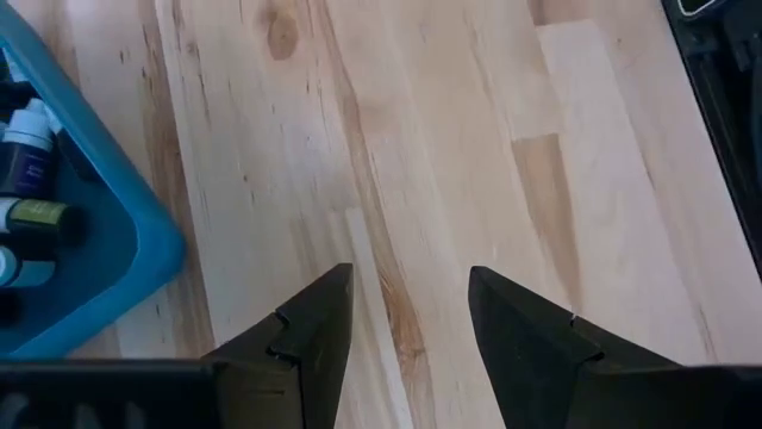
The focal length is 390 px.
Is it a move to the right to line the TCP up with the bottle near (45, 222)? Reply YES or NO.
NO
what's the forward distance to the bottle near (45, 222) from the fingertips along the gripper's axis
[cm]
6.7
